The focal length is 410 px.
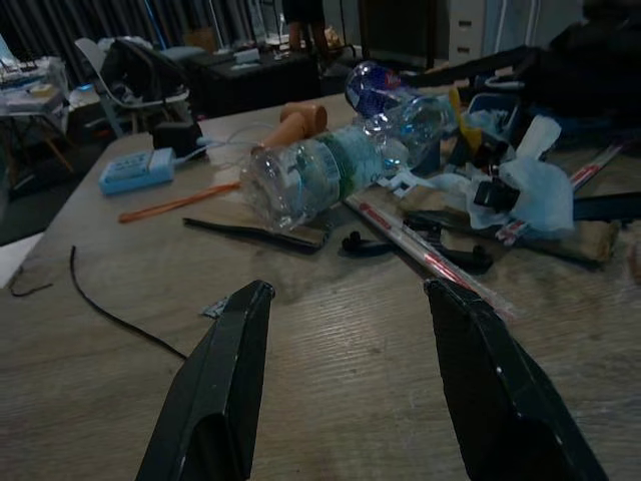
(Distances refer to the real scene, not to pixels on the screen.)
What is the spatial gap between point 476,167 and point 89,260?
34.0 cm

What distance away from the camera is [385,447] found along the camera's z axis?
0.18 metres

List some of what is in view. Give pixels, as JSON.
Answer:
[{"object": "clear bottle", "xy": [321, 175]}]

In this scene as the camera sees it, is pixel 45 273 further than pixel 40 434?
Yes

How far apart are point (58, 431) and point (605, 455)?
26.0cm

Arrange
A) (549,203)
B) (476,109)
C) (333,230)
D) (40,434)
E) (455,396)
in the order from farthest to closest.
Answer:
(476,109), (333,230), (549,203), (40,434), (455,396)

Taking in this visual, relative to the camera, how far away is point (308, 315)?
0.845 ft

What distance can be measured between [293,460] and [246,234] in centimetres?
20.1

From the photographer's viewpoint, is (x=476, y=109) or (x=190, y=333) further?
(x=476, y=109)

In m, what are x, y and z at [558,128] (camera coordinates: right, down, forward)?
(0.201, -0.095, 0.349)

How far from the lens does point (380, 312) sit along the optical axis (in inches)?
9.83

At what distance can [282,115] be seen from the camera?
0.49m

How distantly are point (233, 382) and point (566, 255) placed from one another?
0.26m

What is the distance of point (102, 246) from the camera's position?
1.208 ft

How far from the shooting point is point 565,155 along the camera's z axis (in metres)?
0.37

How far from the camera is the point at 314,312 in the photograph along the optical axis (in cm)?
25.8

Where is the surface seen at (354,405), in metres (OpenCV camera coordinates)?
(0.014, 0.082, 0.201)

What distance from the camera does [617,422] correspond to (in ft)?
0.57
